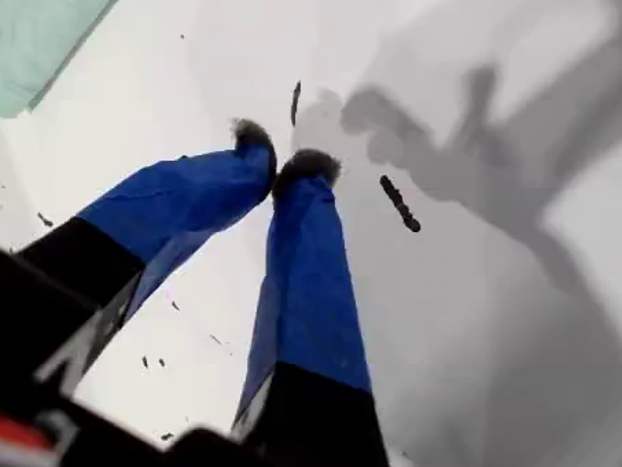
Prompt: Depth of the spot at pixel (512, 312) from the viewer (cm)?
Response: ~15.3 centimeters

Prompt: closest to cam between the spot at pixel (437, 458) and the spot at pixel (147, 35)?
Response: The spot at pixel (437, 458)

Prompt: What's the range from the camera to the spot at pixel (206, 285) (cm)?
Response: ~22.2 centimeters

Prompt: The spot at pixel (505, 451) — depth (cm)?
Response: ~16.0 centimeters

Prompt: Depth of the spot at pixel (360, 70) from the viewer (cm)?
Response: ~16.7 centimeters

Prompt: Camera distance of the spot at pixel (3, 44) (cm)?
Response: ~26.6 centimeters

Prompt: Give me the direct distance from the spot at pixel (437, 458) to the spot at pixel (360, 70). Report lengths in cm.
Response: ~9.9 centimeters

Prompt: Based on this photo, what's the distance between the spot at pixel (505, 451) and the spot at pixel (147, 35) (cm)?
Response: ~16.3 centimeters

